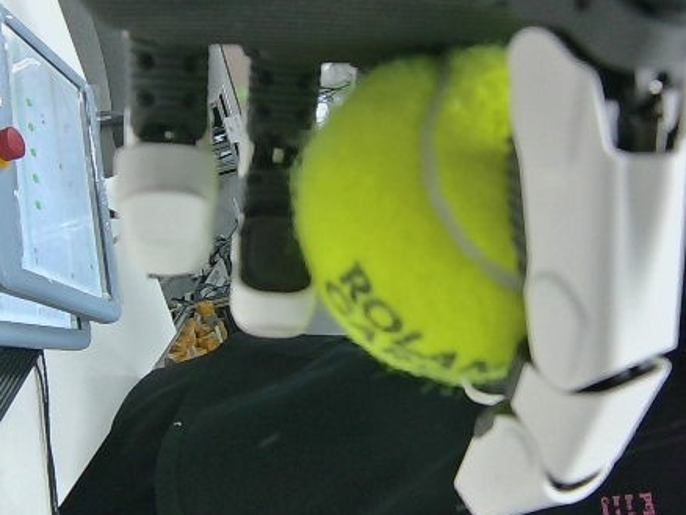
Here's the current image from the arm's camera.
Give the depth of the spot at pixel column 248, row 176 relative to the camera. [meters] It's 0.161 m away.
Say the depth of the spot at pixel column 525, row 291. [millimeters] I'd say 97 mm.
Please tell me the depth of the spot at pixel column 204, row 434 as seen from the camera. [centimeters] 87.2 cm, roughly.
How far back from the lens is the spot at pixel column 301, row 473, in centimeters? 83.4 cm, roughly.
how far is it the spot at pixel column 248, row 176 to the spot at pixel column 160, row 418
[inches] Approximately 32.3 in.
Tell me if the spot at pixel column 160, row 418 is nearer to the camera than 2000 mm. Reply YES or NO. YES
